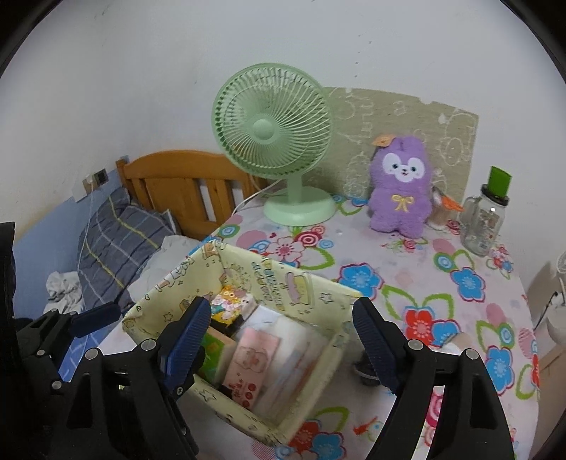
Which sits further from the lens, point <295, 185> or point <418, 378>?
(1) point <295, 185>
(2) point <418, 378>
Answer: (1)
How far away does point <433, 142> sit from the point where this was shot?
(1) 372 millimetres
(2) 599 millimetres
(3) 231 millimetres
Answer: (1)
quick check: point <278, 242> or point <221, 179> closer to cam?
(1) point <278, 242>
(2) point <221, 179>
Answer: (1)
